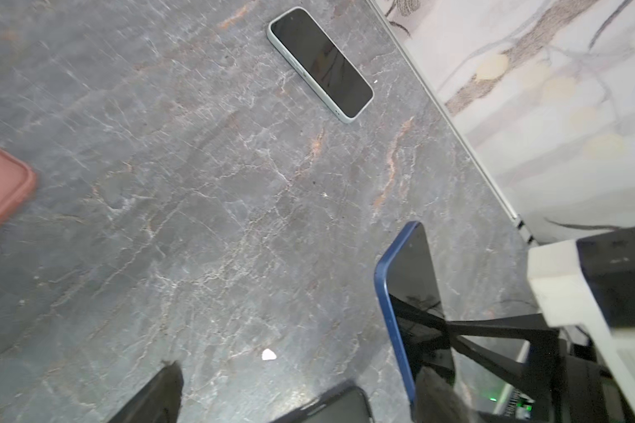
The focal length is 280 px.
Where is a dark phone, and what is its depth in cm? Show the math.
Pixel: (296, 29)
Opposite edges: (283, 15), (364, 106)
Span in pixels = √((364 − 283)² + (106 − 15)²) = 122 px
Physical span ≈ 14.7 cm
Depth = focal length × physical span ÷ span in pixels = 280 × 14.7 ÷ 122 = 33.7 cm
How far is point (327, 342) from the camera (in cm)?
26.9
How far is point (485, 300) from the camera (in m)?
0.372
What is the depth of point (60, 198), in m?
0.214
